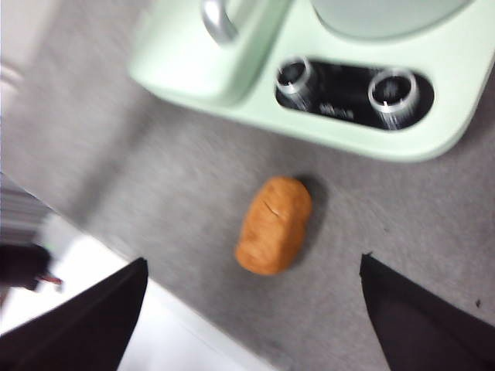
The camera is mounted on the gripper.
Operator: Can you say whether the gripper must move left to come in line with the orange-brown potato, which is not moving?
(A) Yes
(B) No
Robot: (B)
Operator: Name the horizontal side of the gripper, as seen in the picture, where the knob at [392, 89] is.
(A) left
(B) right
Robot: (B)
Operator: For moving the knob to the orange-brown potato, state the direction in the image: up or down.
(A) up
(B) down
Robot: (B)
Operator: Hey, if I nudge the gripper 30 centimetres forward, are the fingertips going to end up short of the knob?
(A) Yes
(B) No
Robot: (B)
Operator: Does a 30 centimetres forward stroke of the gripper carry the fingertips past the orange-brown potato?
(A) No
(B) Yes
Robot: (B)
